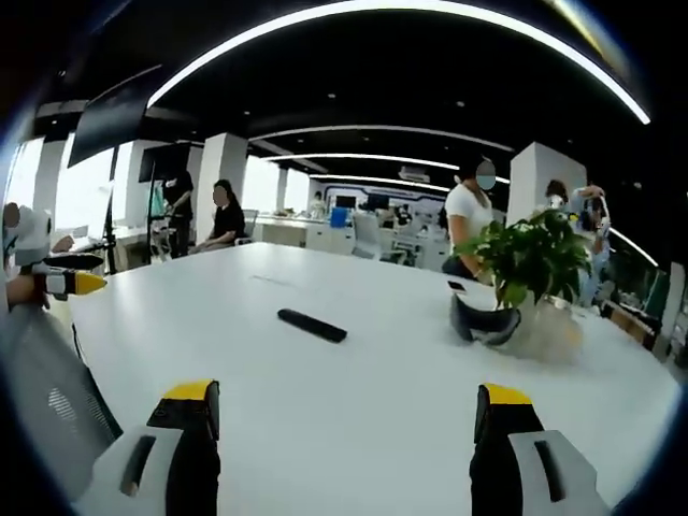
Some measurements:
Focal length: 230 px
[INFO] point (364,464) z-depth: 6.4 in
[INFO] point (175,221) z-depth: 75.1 in
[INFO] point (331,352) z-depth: 14.1 in
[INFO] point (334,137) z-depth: 145.8 in
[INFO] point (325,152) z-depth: 177.0 in
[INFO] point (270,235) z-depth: 124.5 in
